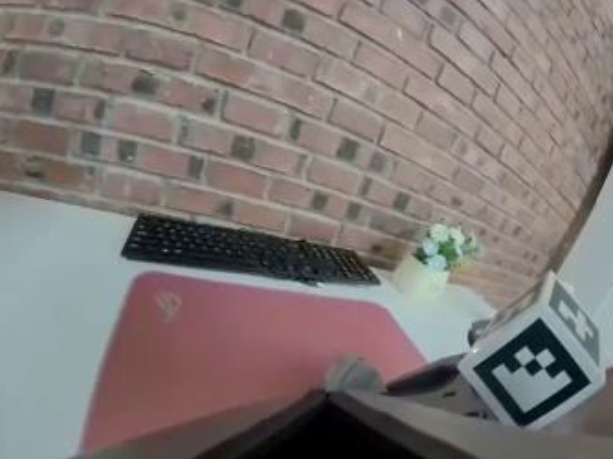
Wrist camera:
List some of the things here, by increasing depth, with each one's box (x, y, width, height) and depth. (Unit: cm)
1. pink desk mat: [81, 272, 343, 180]; 24.8 cm
2. black keyboard: [121, 213, 259, 72]; 36.9 cm
3. potted white flower: [391, 224, 90, 75]; 56.8 cm

